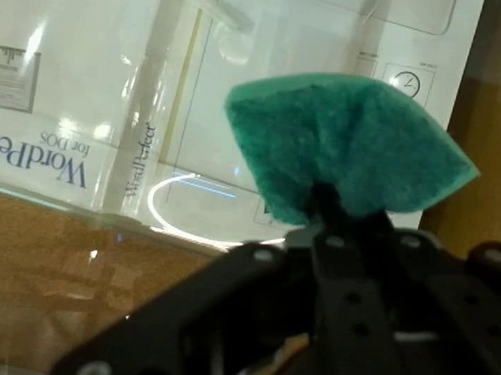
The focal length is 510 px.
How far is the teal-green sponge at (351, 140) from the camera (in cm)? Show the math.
Real span ≈ 4.3 cm
Opposite edges: (344, 74), (360, 216)
Apparent span = √((360 - 344)² + (216 - 74)²) = 143 px
Depth = focal length × real span / apparent span = 510 × 4.3 / 143 = 15.3 cm
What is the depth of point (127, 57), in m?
0.35
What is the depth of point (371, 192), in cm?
15.2
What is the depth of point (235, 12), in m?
0.35
